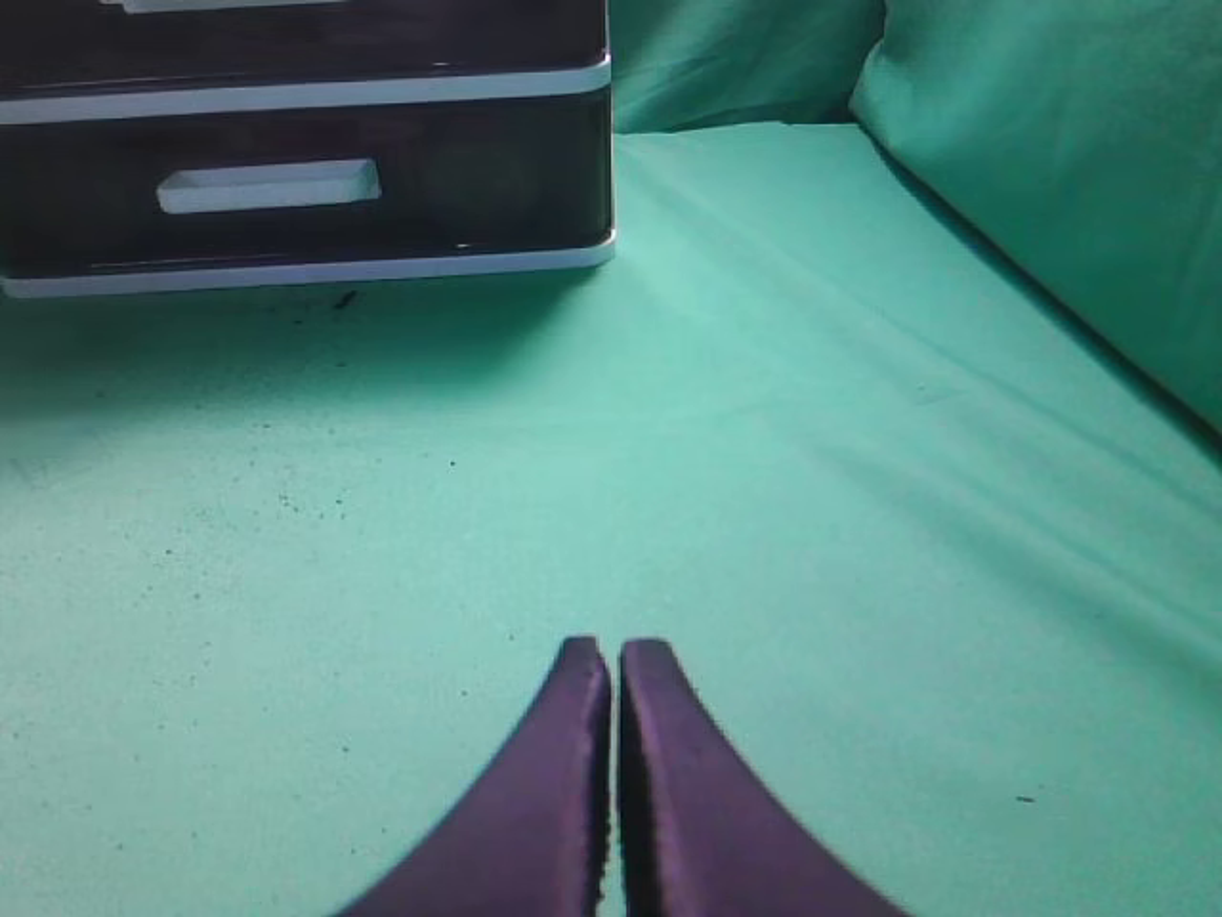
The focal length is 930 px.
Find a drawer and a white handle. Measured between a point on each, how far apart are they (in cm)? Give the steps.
Drawer: pixel (455, 180), depth ≈ 46.3 cm
White handle: pixel (346, 180), depth ≈ 43.2 cm
Offset in the image plane ≈ 4.5 cm
Depth offset = 46.3 − 43.2 = 3.1 cm
Total distance = √(offset in the image plane² + depth offset²) = √(4.5² + 3.1²) = 5.5 cm
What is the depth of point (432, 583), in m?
0.32
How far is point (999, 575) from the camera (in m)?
0.31
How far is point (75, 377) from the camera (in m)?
0.43
